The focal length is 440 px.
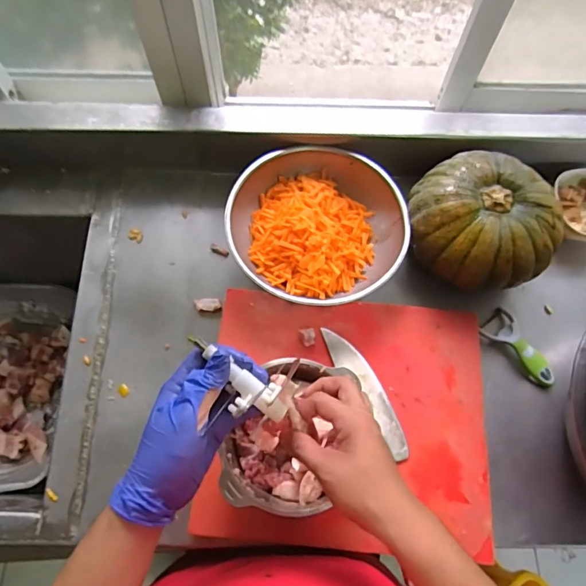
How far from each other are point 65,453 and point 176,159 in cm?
49.1

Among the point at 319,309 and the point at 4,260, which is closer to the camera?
the point at 319,309

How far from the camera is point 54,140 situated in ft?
2.393

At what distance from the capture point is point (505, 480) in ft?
2.032

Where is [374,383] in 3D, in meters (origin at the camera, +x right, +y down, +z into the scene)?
(0.118, 0.130, 0.637)

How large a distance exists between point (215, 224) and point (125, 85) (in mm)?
344

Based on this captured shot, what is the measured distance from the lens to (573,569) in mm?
1330

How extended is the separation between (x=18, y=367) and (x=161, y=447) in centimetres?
81.9

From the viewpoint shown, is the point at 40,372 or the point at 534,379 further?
the point at 40,372

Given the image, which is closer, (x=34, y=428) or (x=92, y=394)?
(x=92, y=394)

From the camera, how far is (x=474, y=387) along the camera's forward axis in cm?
64.2

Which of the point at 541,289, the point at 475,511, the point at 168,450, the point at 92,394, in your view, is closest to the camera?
the point at 168,450

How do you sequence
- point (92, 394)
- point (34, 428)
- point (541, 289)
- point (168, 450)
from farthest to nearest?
point (34, 428) → point (541, 289) → point (92, 394) → point (168, 450)

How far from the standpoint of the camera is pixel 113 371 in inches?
26.40

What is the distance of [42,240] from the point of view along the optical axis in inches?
50.45

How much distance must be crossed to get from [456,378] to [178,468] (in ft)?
1.422

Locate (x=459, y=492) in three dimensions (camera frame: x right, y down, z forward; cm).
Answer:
(22.2, 26.7, 59.1)

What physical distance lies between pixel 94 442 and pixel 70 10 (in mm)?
1252

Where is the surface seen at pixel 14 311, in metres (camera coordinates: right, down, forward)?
(-0.687, 0.046, 1.093)

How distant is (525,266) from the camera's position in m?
0.622

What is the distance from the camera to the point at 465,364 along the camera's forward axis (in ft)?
2.141

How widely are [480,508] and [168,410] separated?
445mm

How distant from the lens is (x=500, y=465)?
0.629 m
